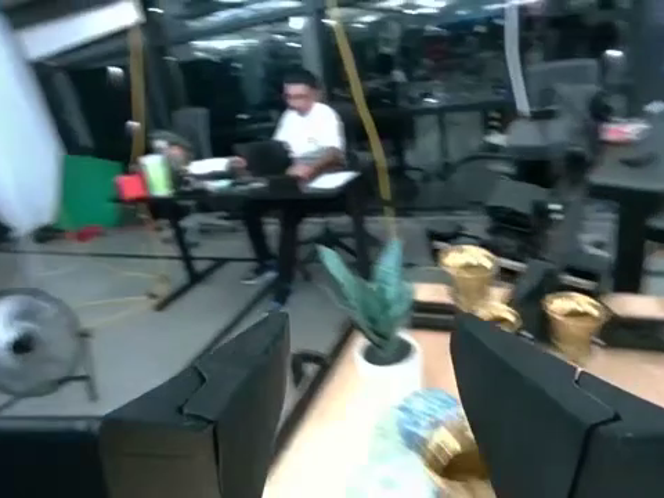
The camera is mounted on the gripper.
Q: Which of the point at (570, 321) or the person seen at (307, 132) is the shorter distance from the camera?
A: point at (570, 321)
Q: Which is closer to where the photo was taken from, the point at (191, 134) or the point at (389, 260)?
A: point at (389, 260)
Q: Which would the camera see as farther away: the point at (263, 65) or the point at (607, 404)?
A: point at (263, 65)
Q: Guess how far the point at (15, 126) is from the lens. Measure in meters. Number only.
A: 4.29
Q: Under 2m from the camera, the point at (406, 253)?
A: No
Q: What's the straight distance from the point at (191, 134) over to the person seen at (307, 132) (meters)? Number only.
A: 1.43
